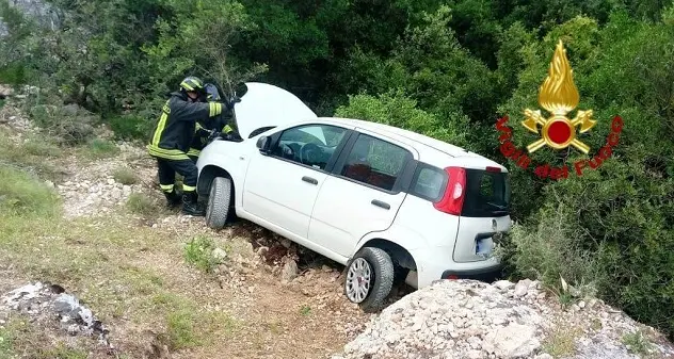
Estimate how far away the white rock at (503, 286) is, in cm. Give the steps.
Opposite edges: (492, 285), (515, 284)
Actual size ~ 19.0 cm
Size in pixels = sqrt((515 - 492)**2 + (285 - 284)**2) = 23 px
Focal length ~ 610 px
Depth = focal length * actual size / size in pixels = 610 * 19.0 / 23 = 503.9 cm
